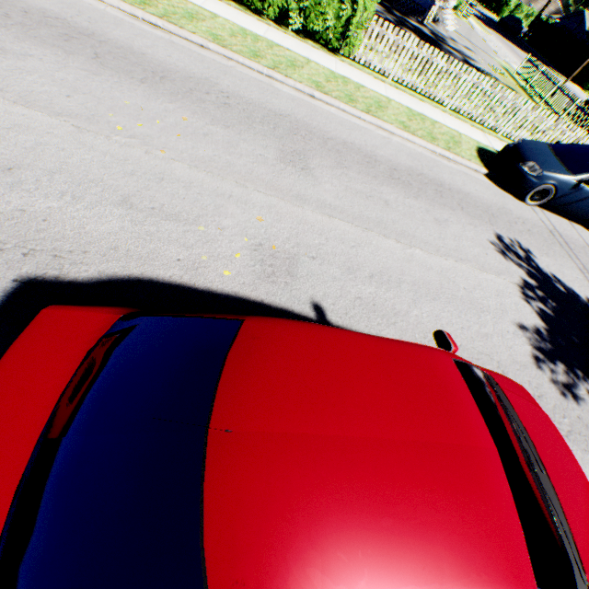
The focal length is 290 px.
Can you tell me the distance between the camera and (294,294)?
3.93 m

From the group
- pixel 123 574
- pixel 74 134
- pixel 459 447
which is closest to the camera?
pixel 123 574

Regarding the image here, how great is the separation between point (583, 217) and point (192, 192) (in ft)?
36.7

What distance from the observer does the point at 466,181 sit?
317 inches

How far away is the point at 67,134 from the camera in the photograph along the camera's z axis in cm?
404

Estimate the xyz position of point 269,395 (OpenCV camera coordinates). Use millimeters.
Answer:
(-125, 499, 1457)

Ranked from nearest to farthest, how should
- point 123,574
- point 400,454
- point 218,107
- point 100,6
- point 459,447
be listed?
point 123,574
point 400,454
point 459,447
point 218,107
point 100,6

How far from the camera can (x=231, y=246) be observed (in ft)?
13.1

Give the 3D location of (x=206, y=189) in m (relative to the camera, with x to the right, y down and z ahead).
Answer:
(-1.31, -1.58, 4.41)

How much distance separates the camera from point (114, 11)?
6.36 m

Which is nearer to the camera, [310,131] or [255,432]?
[255,432]

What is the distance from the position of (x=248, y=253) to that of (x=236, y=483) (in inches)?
124

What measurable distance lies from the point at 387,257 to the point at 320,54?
7985 mm

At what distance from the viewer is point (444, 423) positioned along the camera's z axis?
1702 mm

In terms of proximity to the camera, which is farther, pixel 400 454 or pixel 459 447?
pixel 459 447

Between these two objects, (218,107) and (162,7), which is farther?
(162,7)

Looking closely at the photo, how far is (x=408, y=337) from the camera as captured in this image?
4.23 metres

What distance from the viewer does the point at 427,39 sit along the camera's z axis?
57.8 ft

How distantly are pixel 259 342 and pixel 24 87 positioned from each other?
555 centimetres

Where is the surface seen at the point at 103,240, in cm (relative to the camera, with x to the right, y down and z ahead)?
(-220, -62, 339)

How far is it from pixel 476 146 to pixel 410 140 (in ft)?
10.2

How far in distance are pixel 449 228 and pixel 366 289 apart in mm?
3204

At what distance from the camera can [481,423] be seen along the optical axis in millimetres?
1875
